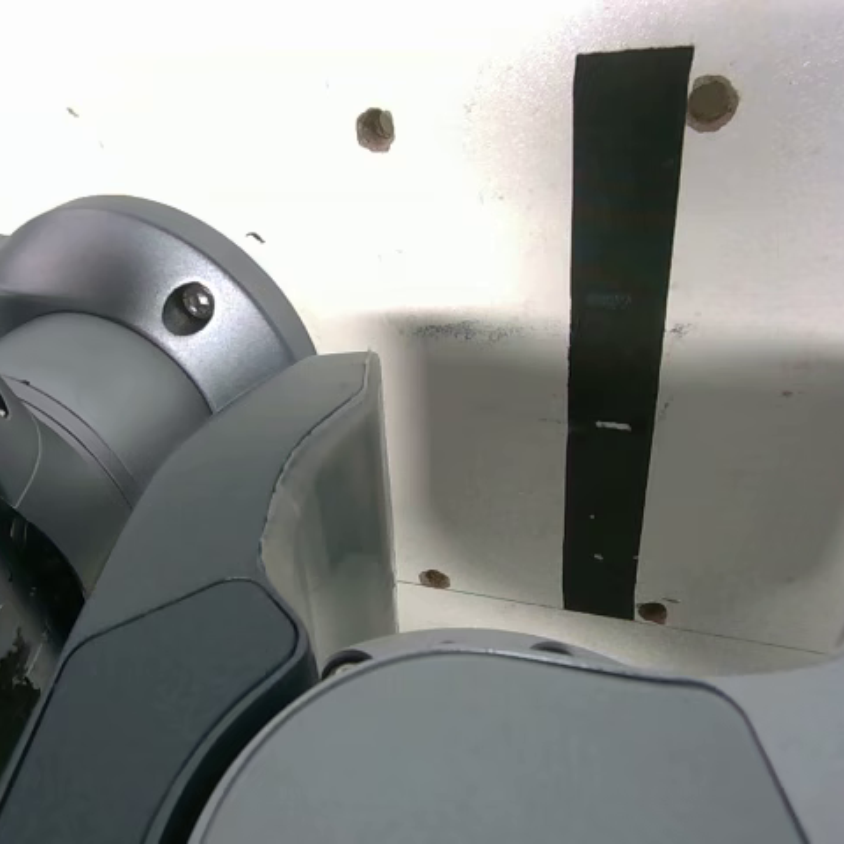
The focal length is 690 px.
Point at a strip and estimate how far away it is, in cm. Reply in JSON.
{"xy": [625, 336], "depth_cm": 15.2}
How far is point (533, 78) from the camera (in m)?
0.129
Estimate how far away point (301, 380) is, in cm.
11.1
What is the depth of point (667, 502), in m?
0.173
